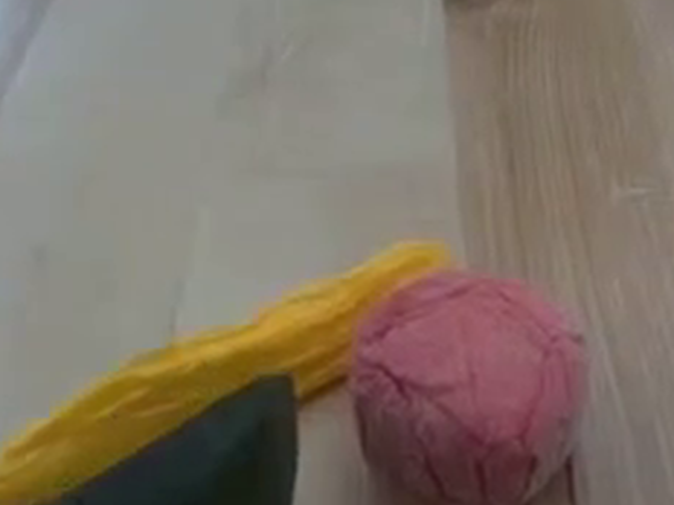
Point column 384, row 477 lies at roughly 105 mm from the camera.
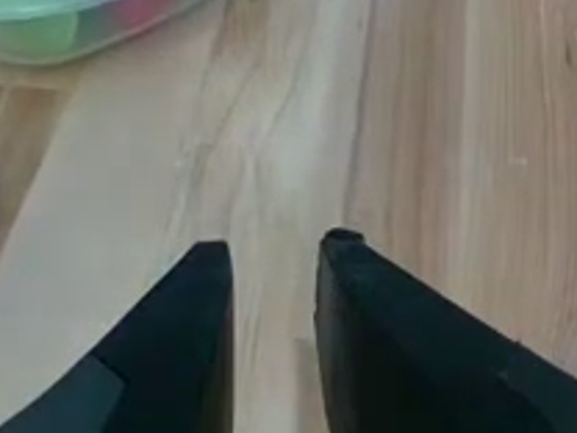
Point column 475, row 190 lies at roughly 276 mm from the camera.
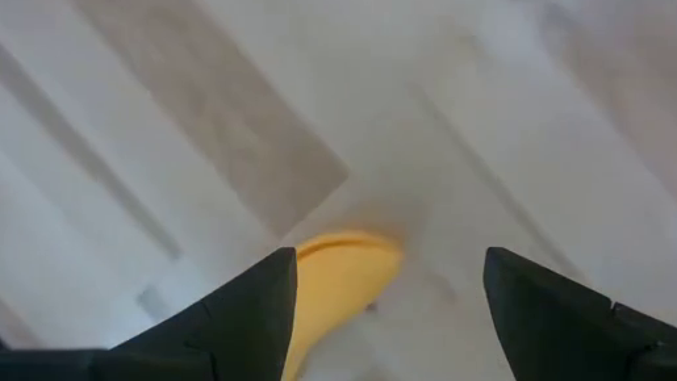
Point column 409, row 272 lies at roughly 182 mm from the camera.
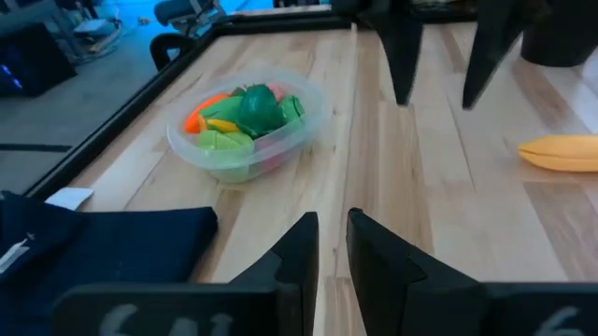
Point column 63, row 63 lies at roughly 2791 mm from the camera.
